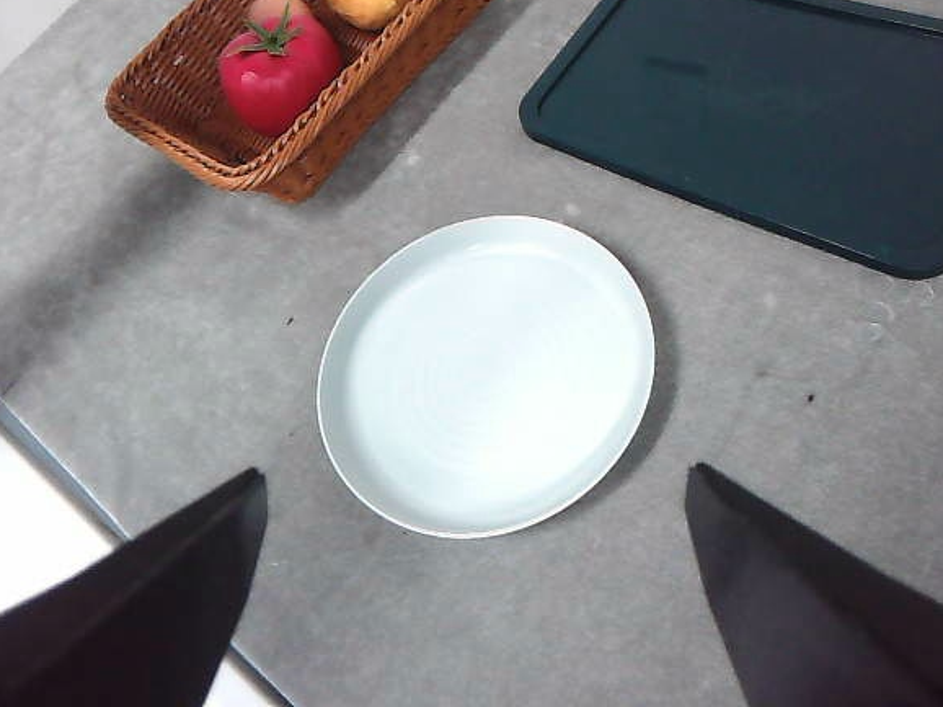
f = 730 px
The left/right displacement of the tomato at <278, 64> relative to the tool tip is 12.8 centimeters left.
The grey plate at <490, 373> is located 27.5 centimeters from the end effector's fingertips.
The tomato at <278, 64> lies ahead of the gripper tips, along the gripper axis, by 39.8 centimeters.
